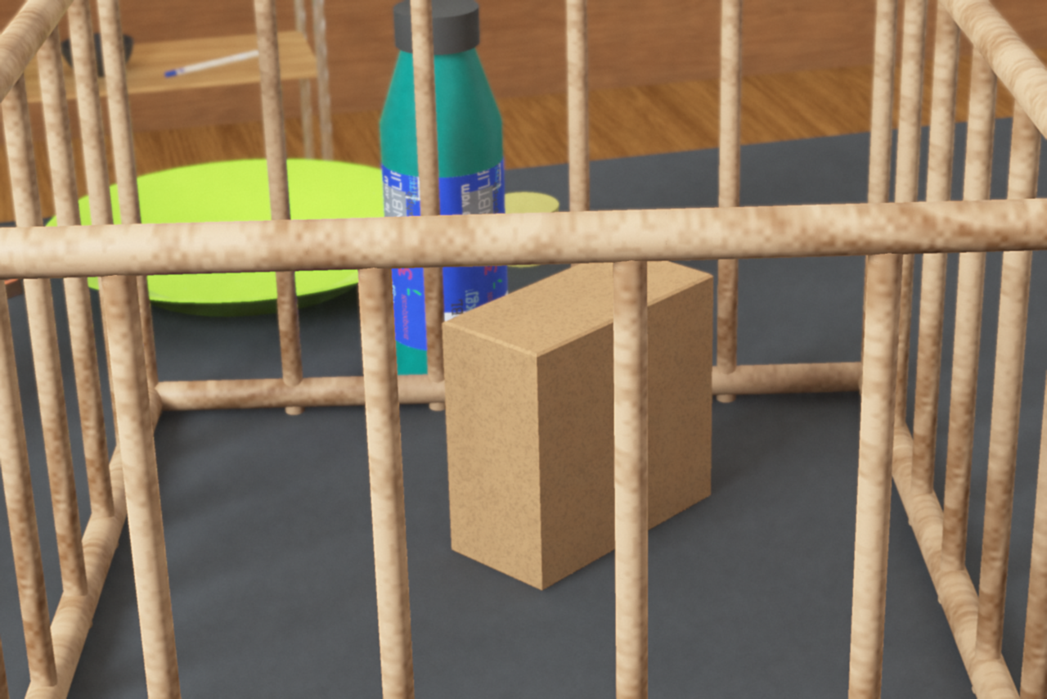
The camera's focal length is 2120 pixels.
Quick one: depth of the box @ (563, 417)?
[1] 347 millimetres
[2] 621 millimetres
2
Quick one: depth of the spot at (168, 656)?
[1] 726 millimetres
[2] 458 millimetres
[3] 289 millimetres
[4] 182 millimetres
2
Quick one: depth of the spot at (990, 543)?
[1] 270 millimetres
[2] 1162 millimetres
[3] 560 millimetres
3
